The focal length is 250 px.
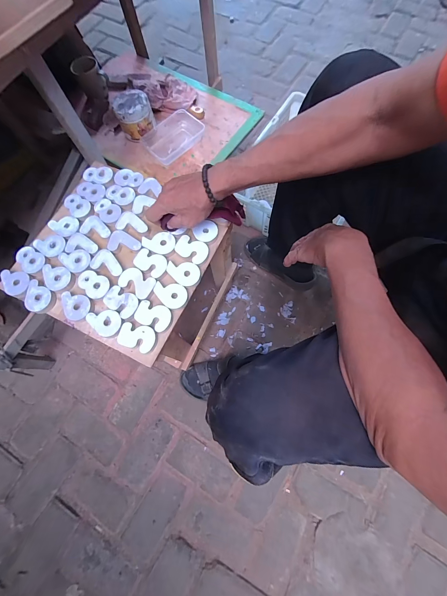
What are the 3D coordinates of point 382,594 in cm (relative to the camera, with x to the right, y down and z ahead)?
(38.5, 71.8, 61.3)

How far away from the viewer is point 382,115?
0.274 m

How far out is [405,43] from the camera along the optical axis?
4.012 ft

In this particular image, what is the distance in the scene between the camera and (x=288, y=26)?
4.182ft

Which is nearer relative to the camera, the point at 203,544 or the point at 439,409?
the point at 439,409

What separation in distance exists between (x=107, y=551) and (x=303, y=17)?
7.557 ft

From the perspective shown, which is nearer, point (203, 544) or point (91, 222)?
point (91, 222)

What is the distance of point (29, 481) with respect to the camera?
0.705m

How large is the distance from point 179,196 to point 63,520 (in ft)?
2.876

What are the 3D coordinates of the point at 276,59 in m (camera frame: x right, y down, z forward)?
(0.252, -1.124, 1.191)

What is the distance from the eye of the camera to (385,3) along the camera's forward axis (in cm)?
132.9

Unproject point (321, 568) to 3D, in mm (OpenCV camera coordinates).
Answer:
(242, 671, 628)

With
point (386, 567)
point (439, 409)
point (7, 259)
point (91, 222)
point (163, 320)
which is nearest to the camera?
point (439, 409)

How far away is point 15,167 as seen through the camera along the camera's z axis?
0.784 meters

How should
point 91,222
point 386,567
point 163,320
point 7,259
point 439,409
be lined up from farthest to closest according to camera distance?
point 7,259 > point 386,567 > point 91,222 > point 163,320 > point 439,409

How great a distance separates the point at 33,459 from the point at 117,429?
24.9 centimetres

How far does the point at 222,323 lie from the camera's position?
2.620 ft

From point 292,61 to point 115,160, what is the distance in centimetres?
104.4

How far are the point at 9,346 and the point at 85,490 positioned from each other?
445 millimetres

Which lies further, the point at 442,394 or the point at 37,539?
the point at 37,539

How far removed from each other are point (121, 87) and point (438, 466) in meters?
1.176

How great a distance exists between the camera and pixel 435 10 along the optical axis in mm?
1297

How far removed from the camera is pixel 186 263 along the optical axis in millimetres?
456
